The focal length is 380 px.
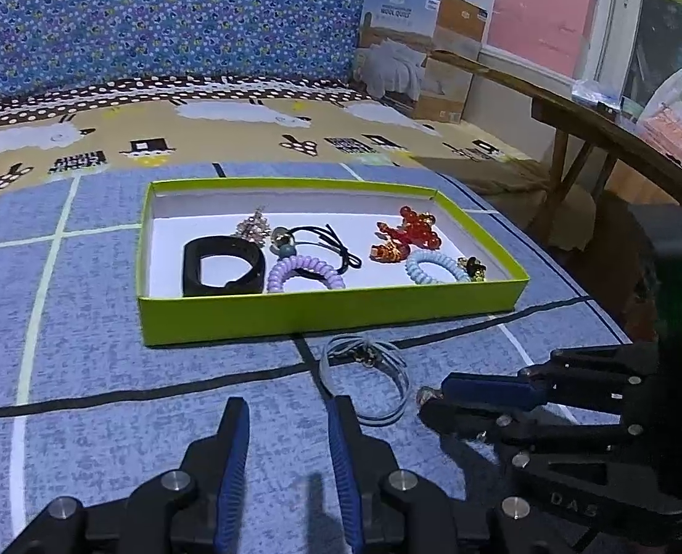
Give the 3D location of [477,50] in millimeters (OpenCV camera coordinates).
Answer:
(568, -898, 1243)

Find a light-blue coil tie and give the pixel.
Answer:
[434, 268]

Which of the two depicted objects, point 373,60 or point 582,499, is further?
point 373,60

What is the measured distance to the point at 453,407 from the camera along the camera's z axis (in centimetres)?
17.1

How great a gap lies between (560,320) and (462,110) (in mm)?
1406

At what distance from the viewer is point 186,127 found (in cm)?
74.2

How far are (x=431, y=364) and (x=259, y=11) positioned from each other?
1.421 metres

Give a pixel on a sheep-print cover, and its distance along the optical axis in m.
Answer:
(230, 132), 0.754 m

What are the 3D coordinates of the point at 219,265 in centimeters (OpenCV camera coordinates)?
(-8.3, -0.9, 25.1)

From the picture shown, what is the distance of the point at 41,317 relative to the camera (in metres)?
0.176

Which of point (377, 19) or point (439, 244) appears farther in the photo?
point (377, 19)

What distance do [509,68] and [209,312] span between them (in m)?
1.537

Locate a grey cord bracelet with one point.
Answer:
[367,379]

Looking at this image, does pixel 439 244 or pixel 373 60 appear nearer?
pixel 439 244

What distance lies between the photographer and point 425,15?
107.3 centimetres

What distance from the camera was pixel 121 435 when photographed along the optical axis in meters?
0.138

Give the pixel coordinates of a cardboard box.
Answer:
(422,52)

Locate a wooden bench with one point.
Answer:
[619,132]

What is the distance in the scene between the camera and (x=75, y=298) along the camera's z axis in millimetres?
197

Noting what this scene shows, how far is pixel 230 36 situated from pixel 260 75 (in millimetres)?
204

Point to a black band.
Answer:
(222,270)

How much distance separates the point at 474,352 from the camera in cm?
24.0

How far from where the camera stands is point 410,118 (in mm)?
1269
